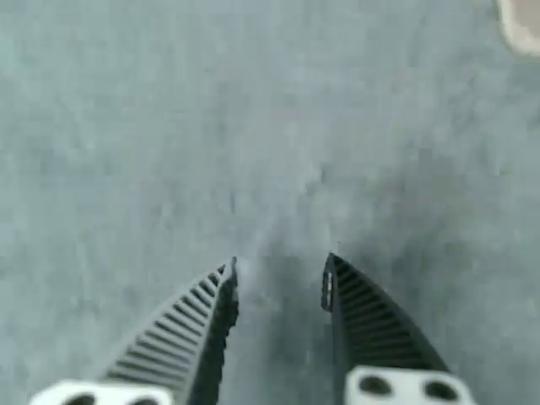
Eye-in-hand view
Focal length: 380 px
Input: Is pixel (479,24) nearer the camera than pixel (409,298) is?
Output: no
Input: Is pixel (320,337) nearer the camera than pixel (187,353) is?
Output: no
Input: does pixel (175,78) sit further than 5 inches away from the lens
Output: yes
